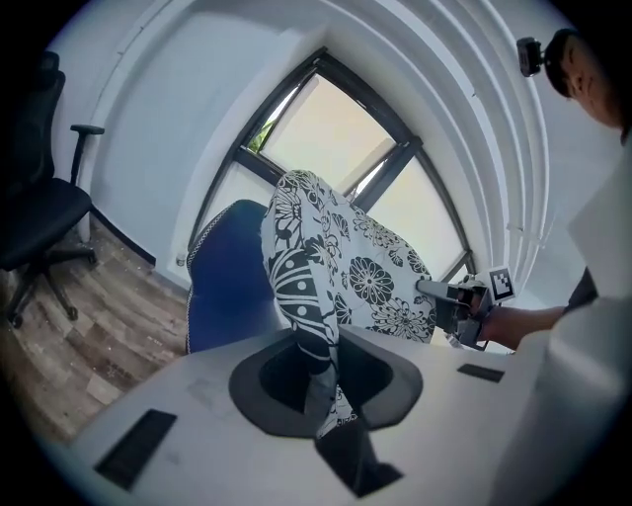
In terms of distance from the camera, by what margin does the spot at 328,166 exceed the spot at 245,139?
36.9cm.

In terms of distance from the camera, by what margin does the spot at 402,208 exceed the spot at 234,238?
68.6cm.

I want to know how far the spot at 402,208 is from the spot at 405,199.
7.7cm.

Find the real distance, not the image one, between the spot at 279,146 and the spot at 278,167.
16.0cm.

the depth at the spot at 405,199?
107.8cm.

